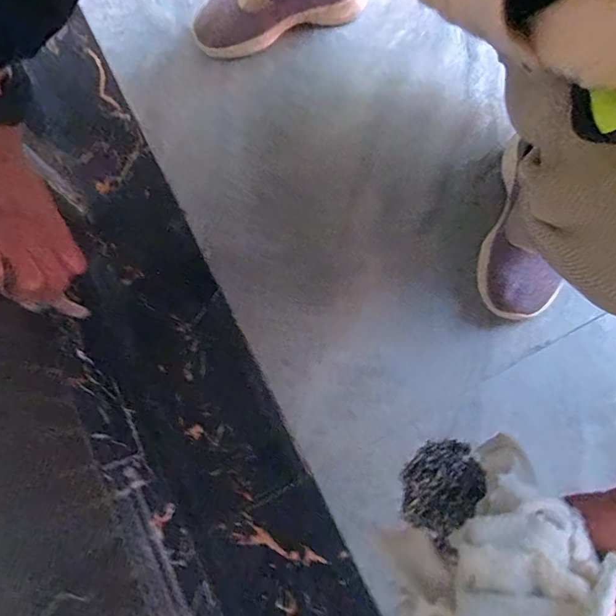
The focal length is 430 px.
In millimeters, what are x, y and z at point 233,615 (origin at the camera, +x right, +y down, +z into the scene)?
(-76, 314, 434)

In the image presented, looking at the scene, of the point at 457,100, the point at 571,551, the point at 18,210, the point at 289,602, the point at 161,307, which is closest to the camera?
the point at 571,551

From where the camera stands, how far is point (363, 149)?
0.569m

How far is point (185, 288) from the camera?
0.526 metres

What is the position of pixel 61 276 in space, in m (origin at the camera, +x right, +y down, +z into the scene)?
(-0.223, -0.028, 0.386)

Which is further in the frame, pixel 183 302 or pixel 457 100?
pixel 457 100

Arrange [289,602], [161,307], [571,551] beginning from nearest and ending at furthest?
[571,551] < [289,602] < [161,307]

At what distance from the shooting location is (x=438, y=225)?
53.5cm

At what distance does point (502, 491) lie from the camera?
0.218 m

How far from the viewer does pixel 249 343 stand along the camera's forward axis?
1.661 ft

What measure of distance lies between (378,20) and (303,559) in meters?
0.704

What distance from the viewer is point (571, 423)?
46.5cm

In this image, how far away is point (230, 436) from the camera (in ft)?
1.593

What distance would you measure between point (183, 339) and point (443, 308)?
1.033ft

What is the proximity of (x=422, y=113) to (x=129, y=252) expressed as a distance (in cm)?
43.0

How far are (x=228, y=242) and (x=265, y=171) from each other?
0.354ft

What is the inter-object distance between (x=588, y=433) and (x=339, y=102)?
1.658ft

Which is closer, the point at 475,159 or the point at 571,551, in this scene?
the point at 571,551

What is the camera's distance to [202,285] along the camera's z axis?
0.526 metres

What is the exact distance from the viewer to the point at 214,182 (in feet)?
1.819

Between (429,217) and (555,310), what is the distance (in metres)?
0.187

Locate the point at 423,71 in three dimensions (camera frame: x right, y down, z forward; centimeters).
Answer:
(16.2, -33.1, 59.5)

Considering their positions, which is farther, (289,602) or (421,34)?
(421,34)
